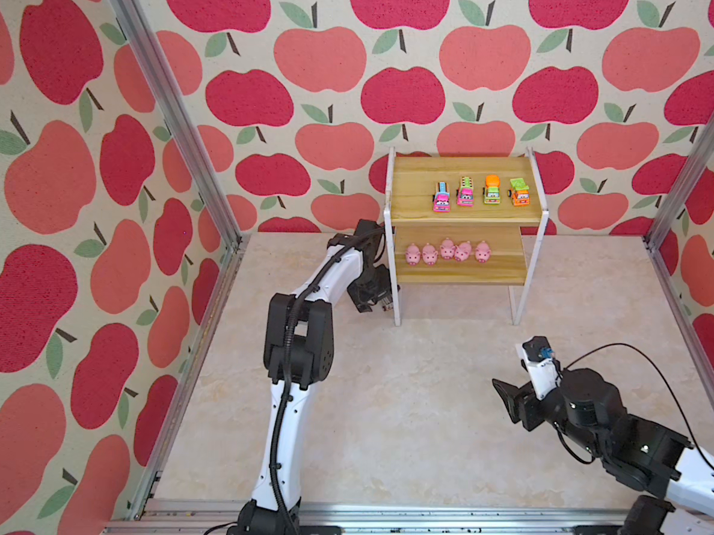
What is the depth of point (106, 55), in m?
0.771
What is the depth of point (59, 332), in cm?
67.1
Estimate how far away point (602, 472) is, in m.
0.836
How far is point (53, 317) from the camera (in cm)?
66.1
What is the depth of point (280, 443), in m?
0.657
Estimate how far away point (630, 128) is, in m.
1.038
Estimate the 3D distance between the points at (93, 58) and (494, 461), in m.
1.027
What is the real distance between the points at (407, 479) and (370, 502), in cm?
7.7
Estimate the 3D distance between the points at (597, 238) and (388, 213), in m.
0.708
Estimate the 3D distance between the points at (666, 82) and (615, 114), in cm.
11.2
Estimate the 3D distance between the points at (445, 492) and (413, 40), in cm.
88.2
